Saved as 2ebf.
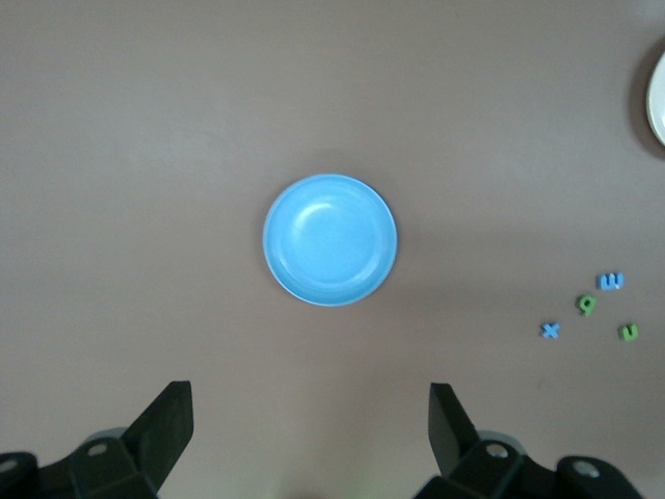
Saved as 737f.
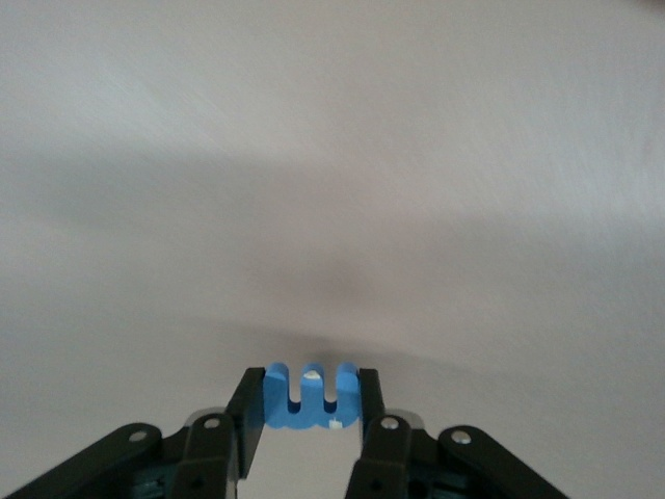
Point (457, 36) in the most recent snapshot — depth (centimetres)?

About 15.5 cm

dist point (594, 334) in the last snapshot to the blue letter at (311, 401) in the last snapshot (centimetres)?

About 12.4 cm

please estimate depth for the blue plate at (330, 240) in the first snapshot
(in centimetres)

About 62.6 cm

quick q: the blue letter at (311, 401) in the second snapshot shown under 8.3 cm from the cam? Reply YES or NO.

NO

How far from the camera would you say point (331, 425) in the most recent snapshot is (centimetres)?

About 14.8 cm

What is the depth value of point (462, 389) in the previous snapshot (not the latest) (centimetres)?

About 68.0 cm

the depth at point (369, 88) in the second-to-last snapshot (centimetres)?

About 59.6 cm

